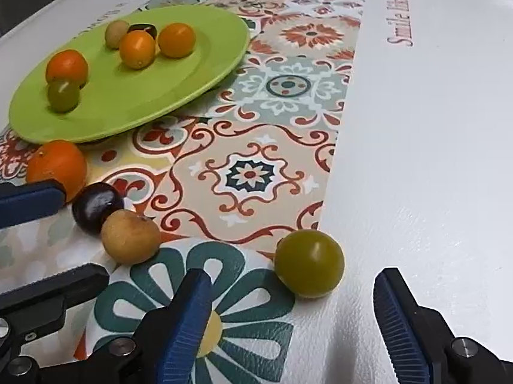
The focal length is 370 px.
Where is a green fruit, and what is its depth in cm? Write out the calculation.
Position in the image: (309, 260)
Opposite edges: (274, 263), (344, 263)
Span in the image = 344 − 274 = 70 px
Actual span ≈ 2.8 cm
Distance = focal length × actual span / span in the image = 370 × 2.8 / 70 = 14.8 cm
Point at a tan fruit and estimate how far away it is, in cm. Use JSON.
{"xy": [130, 235], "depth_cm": 15.1}
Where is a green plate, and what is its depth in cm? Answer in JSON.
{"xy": [119, 98], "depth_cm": 25.8}
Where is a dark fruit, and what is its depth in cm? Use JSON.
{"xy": [96, 200], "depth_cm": 16.7}
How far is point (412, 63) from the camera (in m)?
0.283
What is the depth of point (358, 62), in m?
0.283
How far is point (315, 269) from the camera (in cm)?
13.8
